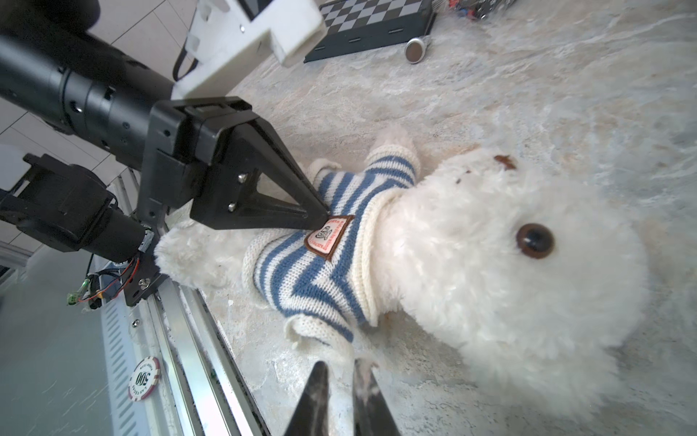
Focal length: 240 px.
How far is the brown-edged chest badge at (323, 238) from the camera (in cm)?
16.7
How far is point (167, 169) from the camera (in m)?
0.125
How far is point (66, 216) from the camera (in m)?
0.285
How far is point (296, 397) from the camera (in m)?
0.211
